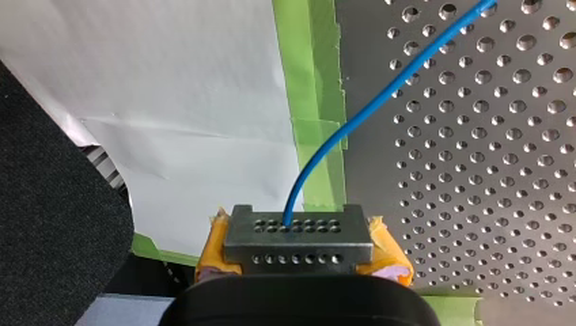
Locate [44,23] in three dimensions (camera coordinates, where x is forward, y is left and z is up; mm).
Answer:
(362, 217, 133)

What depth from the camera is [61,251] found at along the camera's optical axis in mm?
463

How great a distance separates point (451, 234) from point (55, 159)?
1.387 ft

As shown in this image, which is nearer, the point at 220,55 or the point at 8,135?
the point at 220,55

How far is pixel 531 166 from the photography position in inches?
10.60

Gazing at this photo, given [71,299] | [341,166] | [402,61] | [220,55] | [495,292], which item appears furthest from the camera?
[71,299]

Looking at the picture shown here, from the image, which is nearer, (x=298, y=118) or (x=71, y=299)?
(x=298, y=118)

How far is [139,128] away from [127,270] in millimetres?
482

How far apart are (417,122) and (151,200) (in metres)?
0.341

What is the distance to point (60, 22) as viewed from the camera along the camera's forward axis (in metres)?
0.354

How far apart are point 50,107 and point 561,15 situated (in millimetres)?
470

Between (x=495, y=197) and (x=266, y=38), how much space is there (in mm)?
197

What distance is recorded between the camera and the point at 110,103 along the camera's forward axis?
0.409 metres

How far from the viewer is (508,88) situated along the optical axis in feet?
0.793

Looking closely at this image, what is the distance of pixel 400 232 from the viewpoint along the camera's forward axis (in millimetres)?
355

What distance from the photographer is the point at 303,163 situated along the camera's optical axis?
341 mm

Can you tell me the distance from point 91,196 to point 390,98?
1.270 ft

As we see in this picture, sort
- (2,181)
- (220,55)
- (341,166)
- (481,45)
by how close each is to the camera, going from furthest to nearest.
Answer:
(2,181) > (341,166) > (220,55) > (481,45)

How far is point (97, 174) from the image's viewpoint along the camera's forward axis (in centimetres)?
50.3

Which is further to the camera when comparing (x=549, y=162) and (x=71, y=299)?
(x=71, y=299)

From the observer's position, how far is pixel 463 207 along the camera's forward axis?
1.021 feet

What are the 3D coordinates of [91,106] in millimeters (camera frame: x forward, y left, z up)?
(426, 205, 70)

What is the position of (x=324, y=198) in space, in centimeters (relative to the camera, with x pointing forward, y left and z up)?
(36.0, -3.0, -2.2)
